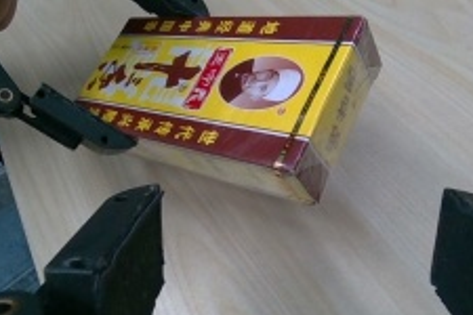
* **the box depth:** 15.8cm
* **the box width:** 6.1cm
